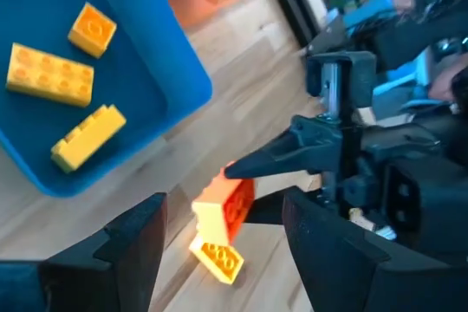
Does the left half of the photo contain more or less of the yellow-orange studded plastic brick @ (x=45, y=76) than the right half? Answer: more
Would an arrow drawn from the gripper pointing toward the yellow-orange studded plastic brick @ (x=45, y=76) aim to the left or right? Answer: left
